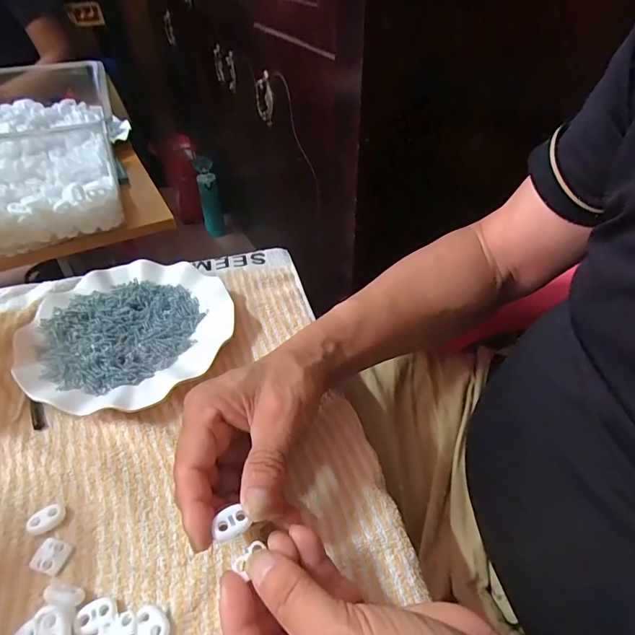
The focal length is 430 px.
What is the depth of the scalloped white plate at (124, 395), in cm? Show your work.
Edge pixels: (23, 391), (225, 285)
Real size ≈ 21.0 cm
Size in pixels = √((225 − 23)² + (391 − 285)²) = 228 px
Depth = focal length × real size ÷ size in pixels = 430 × 21.0 ÷ 228 = 39.6 cm
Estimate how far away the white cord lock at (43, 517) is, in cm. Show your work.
Edge pixels: (26, 531), (65, 507)
Real size ≈ 3.0 cm
Size in pixels = √((65 − 26)² + (531 − 507)²) = 46 px
Depth = focal length × real size ÷ size in pixels = 430 × 3.0 ÷ 46 = 28.0 cm
